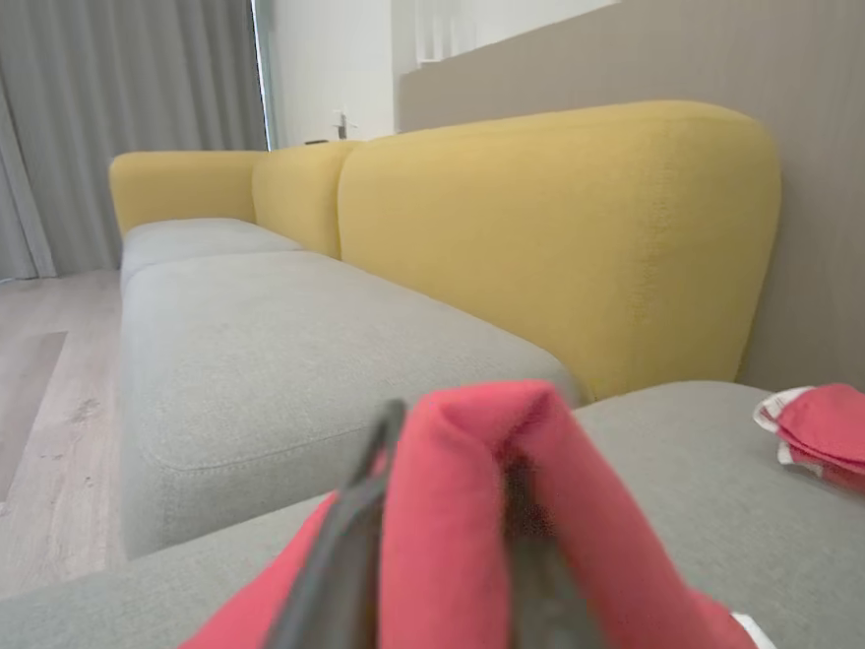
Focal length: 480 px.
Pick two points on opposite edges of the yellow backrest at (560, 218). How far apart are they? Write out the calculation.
Actual span ≈ 42.6 cm
Endpoints: (548, 114), (581, 386)
Span in the image = √((581 − 548)² + (386 − 114)²) = 274 px
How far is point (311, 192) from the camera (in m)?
1.576
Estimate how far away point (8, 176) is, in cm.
253.7
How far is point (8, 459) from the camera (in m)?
1.019
